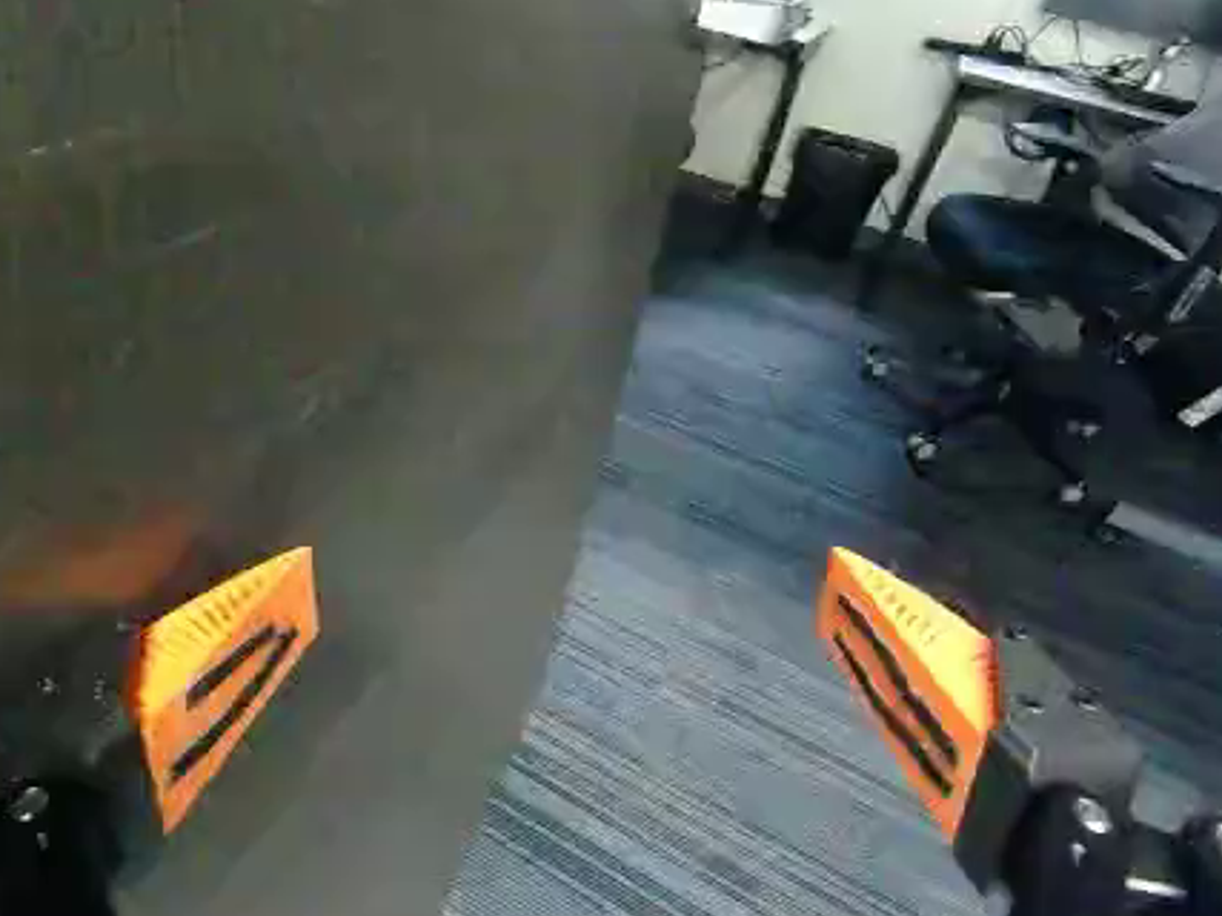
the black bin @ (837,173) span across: 0.32 meters
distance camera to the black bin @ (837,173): 2.47 meters
